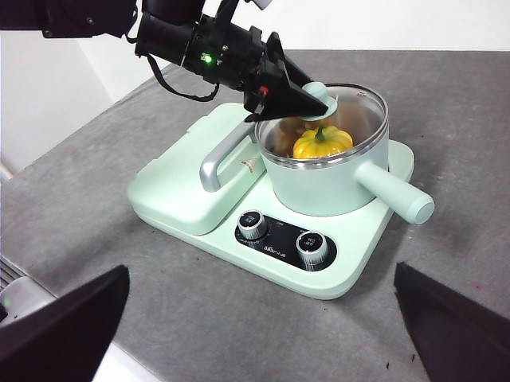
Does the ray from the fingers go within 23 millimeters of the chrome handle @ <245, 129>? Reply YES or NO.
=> NO.
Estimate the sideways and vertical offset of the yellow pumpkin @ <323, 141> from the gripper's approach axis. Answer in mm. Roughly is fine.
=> right: 78 and down: 35
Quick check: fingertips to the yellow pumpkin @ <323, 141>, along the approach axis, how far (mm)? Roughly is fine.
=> 343
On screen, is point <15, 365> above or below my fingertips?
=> Below.
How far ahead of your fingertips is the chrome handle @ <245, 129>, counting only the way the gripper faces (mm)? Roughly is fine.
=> 382
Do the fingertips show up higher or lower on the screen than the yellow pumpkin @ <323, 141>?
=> Lower.
